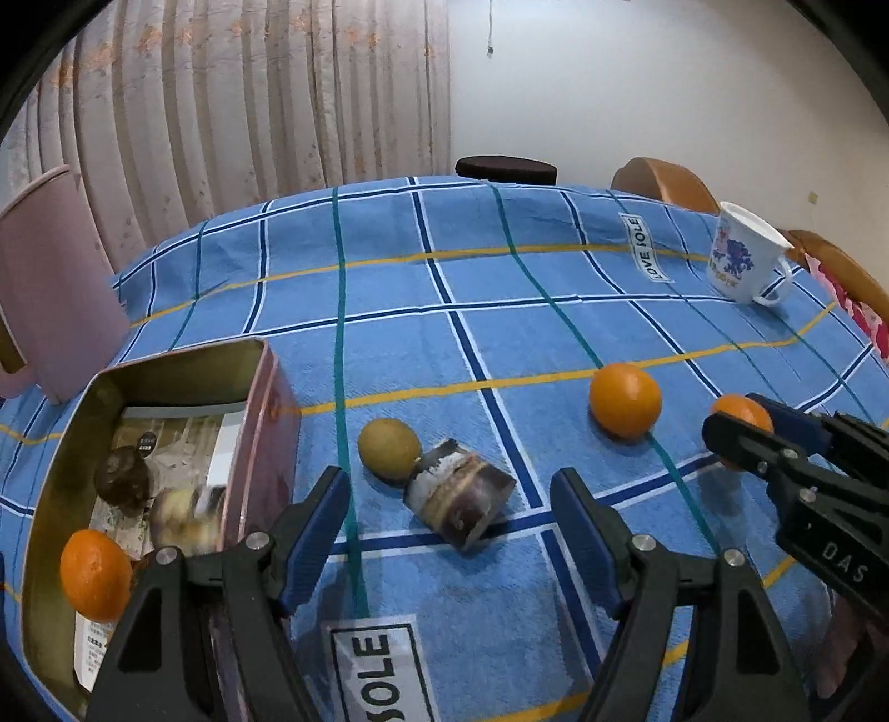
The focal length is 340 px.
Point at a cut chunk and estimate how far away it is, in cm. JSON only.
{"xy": [460, 500], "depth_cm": 10.8}
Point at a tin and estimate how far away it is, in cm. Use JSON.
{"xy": [166, 400], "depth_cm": 16.0}
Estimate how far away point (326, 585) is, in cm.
11.0
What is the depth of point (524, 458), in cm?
15.2
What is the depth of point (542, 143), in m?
1.898
